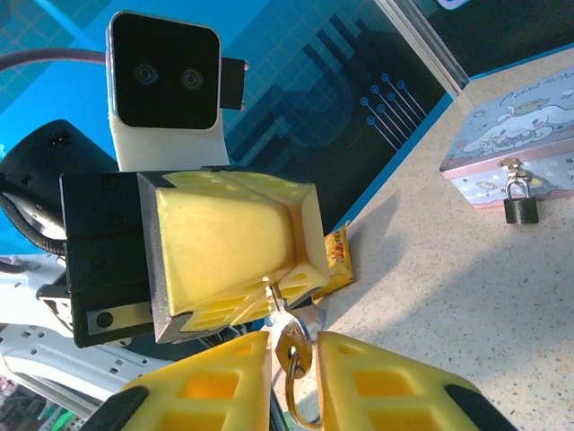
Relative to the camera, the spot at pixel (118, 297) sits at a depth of 14 centimetres.
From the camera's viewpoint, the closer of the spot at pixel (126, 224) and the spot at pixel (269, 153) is the spot at pixel (126, 224).
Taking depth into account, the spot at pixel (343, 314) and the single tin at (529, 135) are 32 centimetres apart.
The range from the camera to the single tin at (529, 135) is 36 centimetres.
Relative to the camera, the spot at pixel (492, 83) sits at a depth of 66 centimetres.
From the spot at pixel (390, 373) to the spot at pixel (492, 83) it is 76 centimetres.
